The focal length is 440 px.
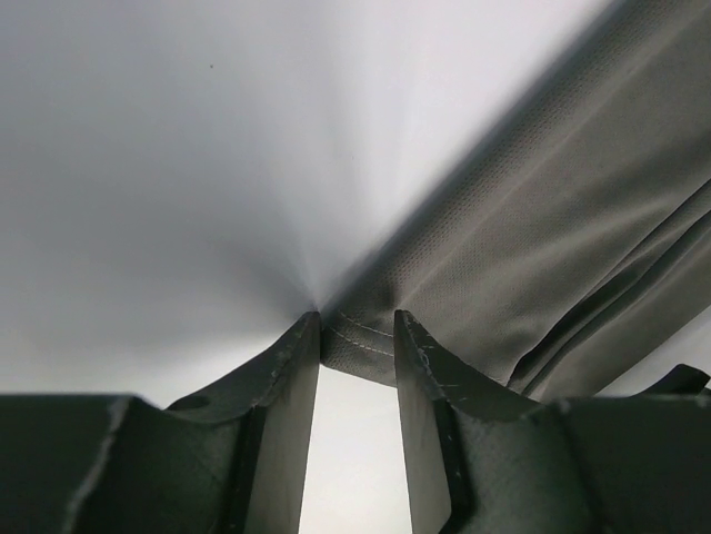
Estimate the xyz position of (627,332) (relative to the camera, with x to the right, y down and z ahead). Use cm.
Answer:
(15.7, 3.8, 24.7)

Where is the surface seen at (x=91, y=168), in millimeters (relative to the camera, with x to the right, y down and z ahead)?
(-57, -21, 93)

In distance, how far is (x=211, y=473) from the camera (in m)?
0.052

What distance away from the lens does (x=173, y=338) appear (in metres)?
0.130

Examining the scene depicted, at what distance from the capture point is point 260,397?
7.8 cm

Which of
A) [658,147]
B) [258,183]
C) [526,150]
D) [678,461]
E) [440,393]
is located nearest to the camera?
[678,461]

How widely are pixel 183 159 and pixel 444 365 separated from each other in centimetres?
7.5

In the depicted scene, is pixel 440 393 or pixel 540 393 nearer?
pixel 440 393

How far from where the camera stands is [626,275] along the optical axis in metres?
0.208

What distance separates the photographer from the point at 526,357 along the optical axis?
8.91 inches

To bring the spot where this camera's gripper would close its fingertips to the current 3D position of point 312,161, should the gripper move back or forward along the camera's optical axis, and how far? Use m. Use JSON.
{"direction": "back", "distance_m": 0.038}

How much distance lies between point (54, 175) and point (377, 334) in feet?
0.351

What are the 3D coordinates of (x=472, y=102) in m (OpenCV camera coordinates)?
(0.032, -0.045, 0.119)

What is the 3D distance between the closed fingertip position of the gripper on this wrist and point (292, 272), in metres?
0.030

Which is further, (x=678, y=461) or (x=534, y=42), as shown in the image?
(x=534, y=42)

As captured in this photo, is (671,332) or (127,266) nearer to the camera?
(127,266)

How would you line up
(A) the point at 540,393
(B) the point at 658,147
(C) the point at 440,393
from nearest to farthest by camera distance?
(C) the point at 440,393, (B) the point at 658,147, (A) the point at 540,393

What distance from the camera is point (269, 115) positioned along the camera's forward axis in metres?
0.101

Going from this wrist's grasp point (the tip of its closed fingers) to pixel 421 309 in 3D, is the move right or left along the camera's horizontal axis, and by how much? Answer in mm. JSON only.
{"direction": "right", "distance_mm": 26}

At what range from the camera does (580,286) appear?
7.80 inches

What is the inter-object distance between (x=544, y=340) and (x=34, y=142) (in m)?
0.222

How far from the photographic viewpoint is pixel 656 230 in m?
0.191

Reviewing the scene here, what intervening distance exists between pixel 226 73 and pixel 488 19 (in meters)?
0.067

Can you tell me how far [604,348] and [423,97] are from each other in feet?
0.686

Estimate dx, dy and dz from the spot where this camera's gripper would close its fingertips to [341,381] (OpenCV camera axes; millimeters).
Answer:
(-4, 27, 19)

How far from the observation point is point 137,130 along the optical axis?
9.2 centimetres

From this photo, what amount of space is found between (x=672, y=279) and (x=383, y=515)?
223 mm
